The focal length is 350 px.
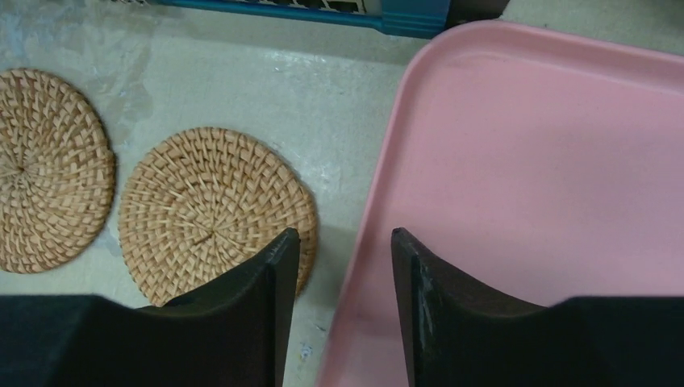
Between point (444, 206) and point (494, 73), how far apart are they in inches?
2.30

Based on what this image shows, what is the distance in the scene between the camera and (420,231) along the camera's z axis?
15.2cm

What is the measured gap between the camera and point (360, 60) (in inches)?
6.10

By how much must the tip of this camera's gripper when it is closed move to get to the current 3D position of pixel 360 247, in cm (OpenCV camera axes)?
(0.7, 0.6, 0.2)

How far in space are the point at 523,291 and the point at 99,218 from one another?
0.20 meters

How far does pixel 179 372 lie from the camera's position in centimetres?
5.3

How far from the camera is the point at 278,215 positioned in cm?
16.0

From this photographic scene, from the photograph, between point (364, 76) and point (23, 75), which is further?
point (23, 75)

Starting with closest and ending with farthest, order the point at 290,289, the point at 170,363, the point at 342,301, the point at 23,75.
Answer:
the point at 170,363 < the point at 290,289 < the point at 342,301 < the point at 23,75

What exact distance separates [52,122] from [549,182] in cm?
23.9

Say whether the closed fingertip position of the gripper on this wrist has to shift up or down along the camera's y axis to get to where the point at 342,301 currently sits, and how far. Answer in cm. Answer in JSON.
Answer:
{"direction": "down", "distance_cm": 3.0}

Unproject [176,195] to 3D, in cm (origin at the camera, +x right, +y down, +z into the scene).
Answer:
(-8.2, -0.2, 16.6)

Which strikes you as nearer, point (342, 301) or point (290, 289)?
point (290, 289)

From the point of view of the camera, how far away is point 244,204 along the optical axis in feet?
0.53

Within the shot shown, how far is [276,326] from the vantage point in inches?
4.06

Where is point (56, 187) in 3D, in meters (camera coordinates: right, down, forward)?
(-0.151, -0.006, 0.179)

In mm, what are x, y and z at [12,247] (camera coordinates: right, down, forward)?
(-181, 26, 186)

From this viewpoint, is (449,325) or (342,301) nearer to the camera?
(449,325)

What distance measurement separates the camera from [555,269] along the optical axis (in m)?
0.14

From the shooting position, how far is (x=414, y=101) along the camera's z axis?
0.15 m

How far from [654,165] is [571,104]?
0.04 m

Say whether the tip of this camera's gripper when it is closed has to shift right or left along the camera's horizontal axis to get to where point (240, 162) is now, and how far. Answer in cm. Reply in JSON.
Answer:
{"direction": "left", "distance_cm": 4.8}

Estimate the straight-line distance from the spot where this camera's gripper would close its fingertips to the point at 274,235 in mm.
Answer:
34

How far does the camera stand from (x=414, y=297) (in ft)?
0.33

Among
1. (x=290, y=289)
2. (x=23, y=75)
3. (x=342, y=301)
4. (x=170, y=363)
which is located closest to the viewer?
(x=170, y=363)

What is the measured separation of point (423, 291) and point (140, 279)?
149 mm

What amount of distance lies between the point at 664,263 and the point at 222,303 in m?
0.17
